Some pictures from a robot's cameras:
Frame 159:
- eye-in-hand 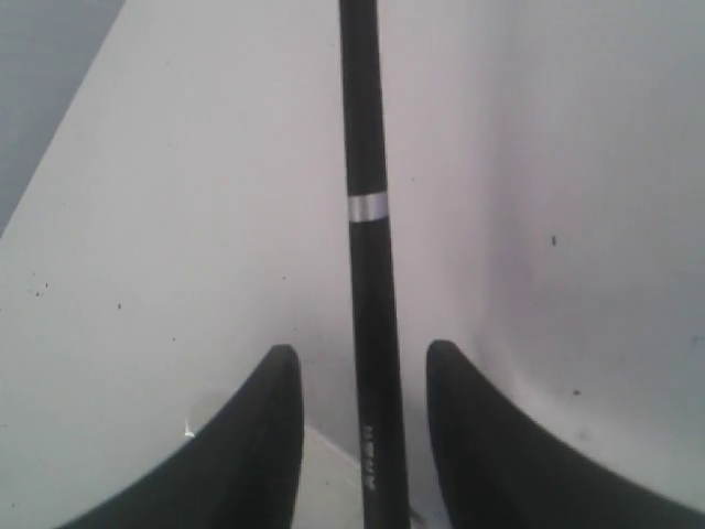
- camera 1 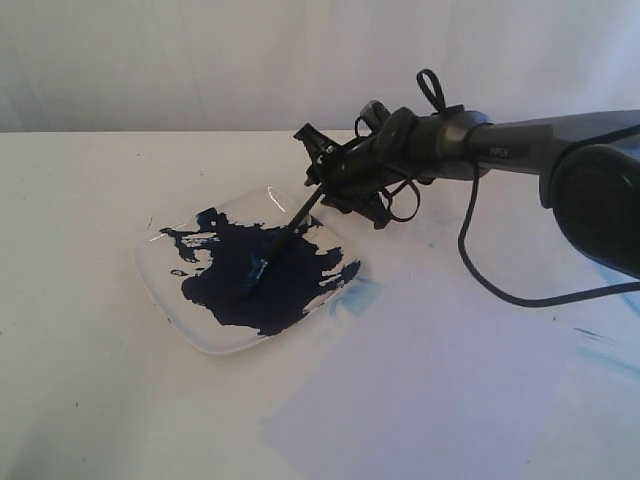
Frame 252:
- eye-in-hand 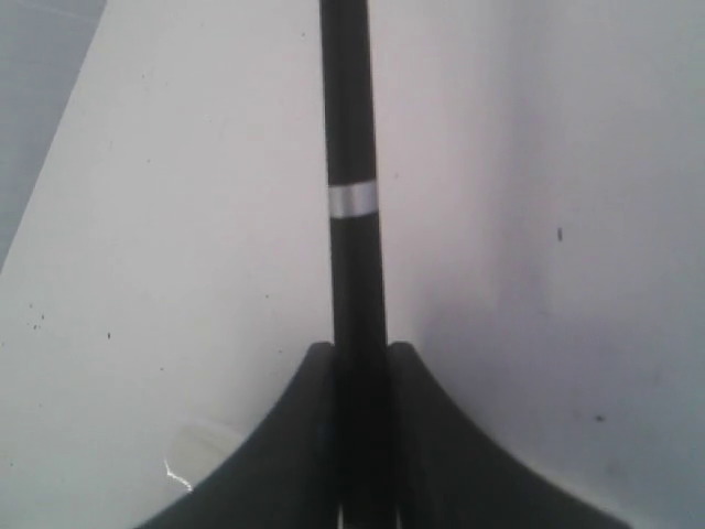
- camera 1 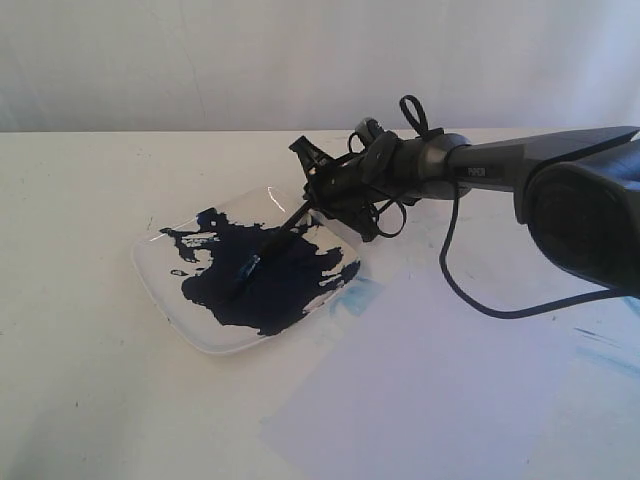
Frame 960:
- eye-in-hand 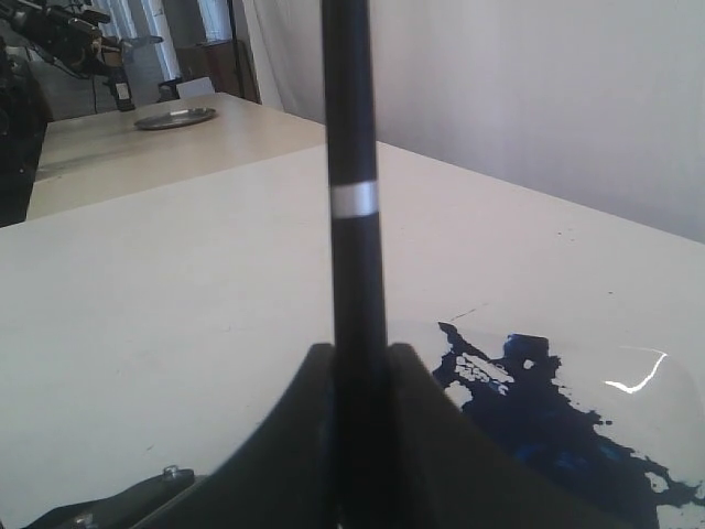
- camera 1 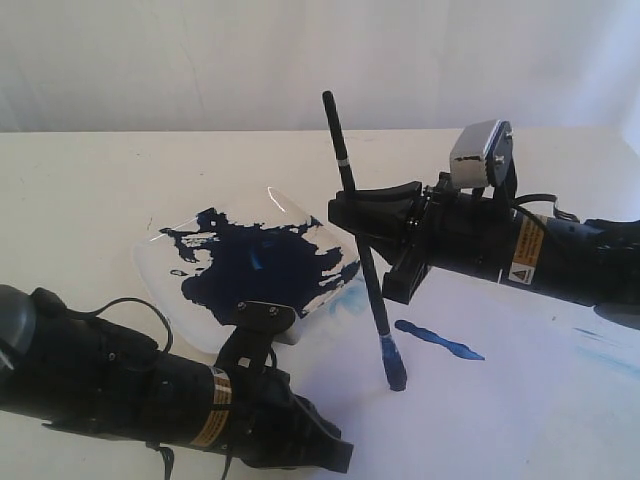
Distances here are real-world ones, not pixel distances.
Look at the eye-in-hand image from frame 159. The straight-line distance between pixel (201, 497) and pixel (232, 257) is 15.4 centimeters.
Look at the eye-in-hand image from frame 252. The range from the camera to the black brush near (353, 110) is 9.6 centimeters.
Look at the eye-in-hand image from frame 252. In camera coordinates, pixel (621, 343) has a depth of 9.8 centimeters.
